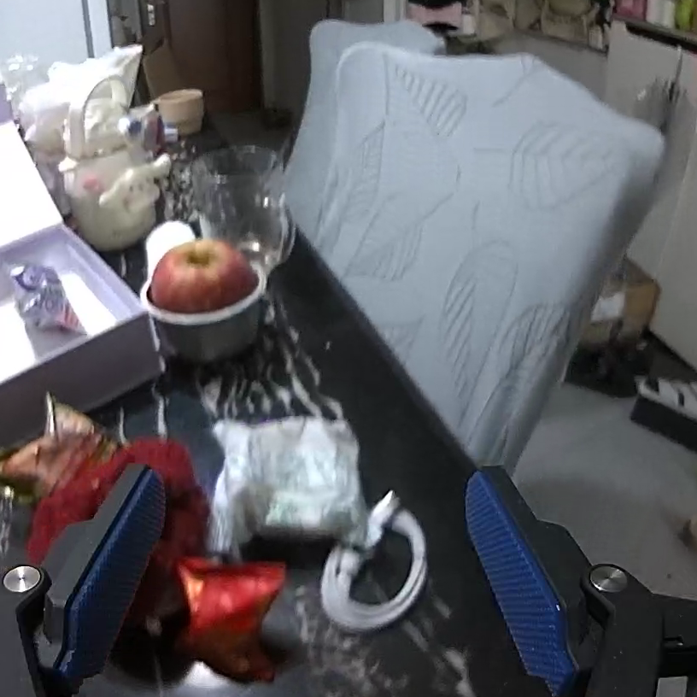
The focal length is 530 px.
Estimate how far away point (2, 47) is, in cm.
89.9
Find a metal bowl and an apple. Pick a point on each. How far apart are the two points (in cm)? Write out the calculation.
Metal bowl: pixel (200, 337), depth ≈ 37.8 cm
Apple: pixel (200, 276), depth ≈ 36.5 cm
Gap across the image ≈ 4.4 cm
Depth gap = 37.8 − 36.5 = 1.3 cm
Straight-line distance = √(gap across the image² + depth gap²) = √(4.4² + 1.3²) = 4.6 cm
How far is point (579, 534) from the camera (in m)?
1.024
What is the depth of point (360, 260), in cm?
62.4
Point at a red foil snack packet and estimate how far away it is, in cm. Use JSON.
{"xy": [229, 600], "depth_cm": 20.4}
